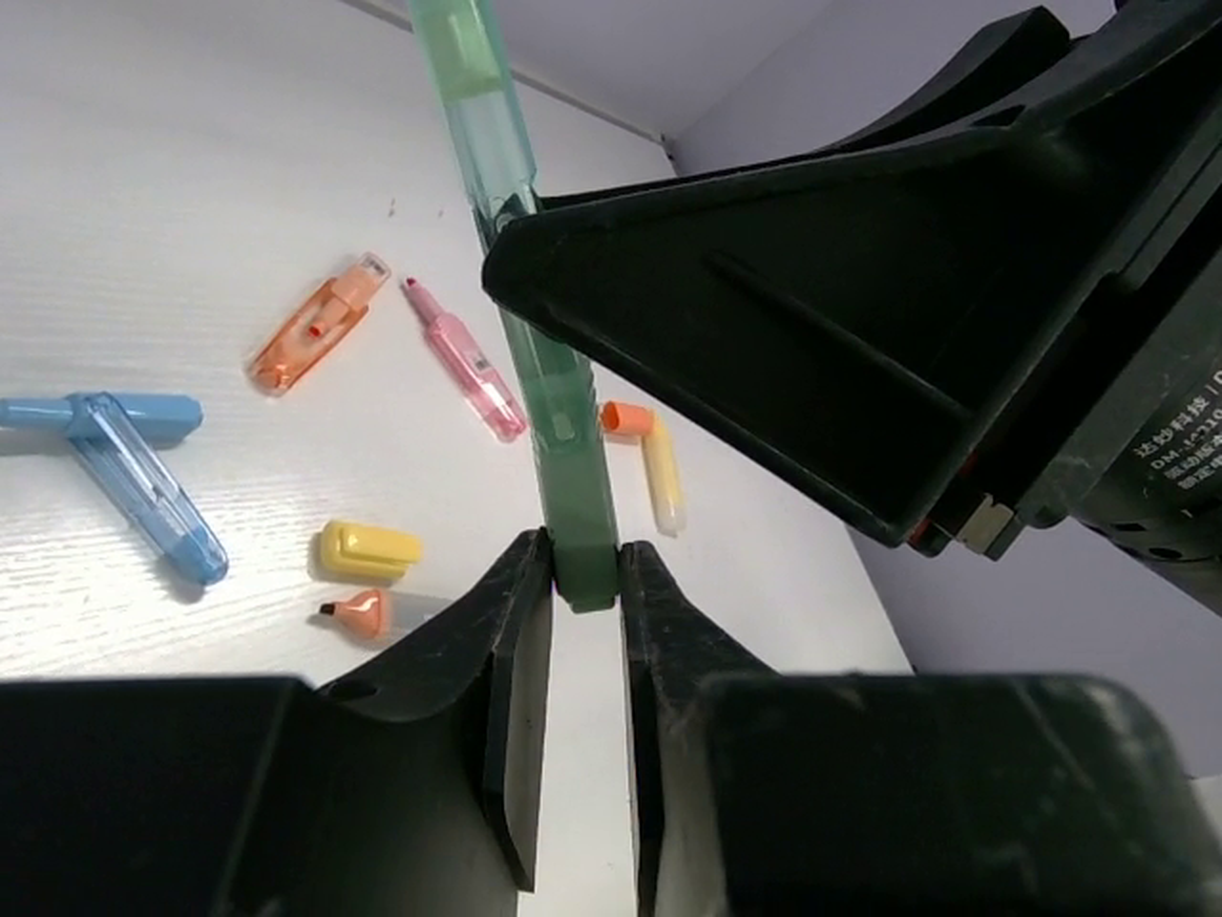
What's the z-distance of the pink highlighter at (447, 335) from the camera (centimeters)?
45.3 cm.
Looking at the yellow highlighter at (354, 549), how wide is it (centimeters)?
2.3 cm.
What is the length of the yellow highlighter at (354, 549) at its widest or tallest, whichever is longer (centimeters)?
4.6 cm.
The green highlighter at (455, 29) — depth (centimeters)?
11.3 cm.
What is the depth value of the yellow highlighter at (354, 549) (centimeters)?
33.7 cm.
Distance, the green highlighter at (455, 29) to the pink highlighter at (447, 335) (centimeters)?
34.9 cm.
